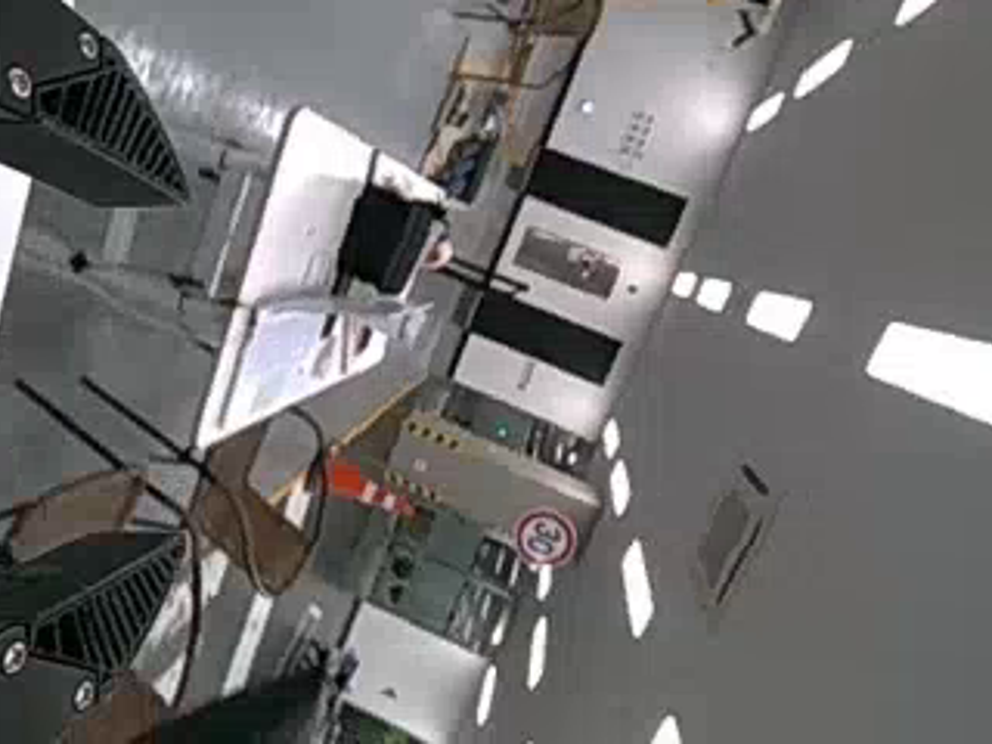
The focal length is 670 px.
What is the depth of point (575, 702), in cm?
560.7
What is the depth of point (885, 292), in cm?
342.4
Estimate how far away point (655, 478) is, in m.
6.06
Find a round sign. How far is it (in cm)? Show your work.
Pixel: (547, 531)
Endpoints: (516, 537), (575, 537)
Size in the image = 575 - 516 = 59 px
Physical size ≈ 44.9 cm
Distance = focal length × physical size / size in the image = 670 × 44.9 / 59 = 509.9 cm
